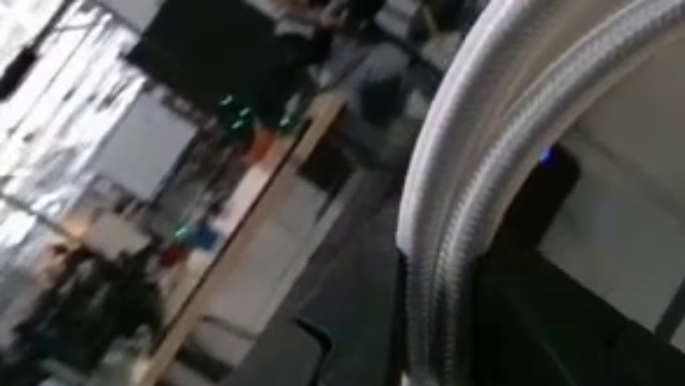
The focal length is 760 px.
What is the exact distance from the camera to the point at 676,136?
246.1 cm

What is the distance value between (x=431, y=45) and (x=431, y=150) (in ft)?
10.788

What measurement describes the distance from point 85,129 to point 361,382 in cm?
384.6

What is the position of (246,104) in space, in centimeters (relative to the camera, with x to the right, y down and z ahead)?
(-40.0, -37.5, 316.2)

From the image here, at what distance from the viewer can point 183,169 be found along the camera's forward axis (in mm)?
3432

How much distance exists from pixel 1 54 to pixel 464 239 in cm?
414.3

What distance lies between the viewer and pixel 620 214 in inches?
94.48

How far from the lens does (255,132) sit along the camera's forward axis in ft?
10.424

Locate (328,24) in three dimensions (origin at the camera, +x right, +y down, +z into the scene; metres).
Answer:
(-0.060, -0.727, 3.216)

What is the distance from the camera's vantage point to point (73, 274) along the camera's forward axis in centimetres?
338.5

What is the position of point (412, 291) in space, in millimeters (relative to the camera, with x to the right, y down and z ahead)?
(9, 12, 94)

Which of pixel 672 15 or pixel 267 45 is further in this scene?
pixel 267 45

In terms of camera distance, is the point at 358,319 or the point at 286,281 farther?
the point at 286,281

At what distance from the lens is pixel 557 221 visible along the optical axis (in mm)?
2713

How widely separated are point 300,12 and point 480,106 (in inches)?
127.64

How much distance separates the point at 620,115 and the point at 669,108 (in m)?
0.266

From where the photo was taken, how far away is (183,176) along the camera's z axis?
11.254 ft

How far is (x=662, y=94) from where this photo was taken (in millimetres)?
2670

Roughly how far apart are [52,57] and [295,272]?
160.9cm

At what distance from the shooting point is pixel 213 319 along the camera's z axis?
3.320 m

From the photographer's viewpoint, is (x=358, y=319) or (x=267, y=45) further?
(x=267, y=45)
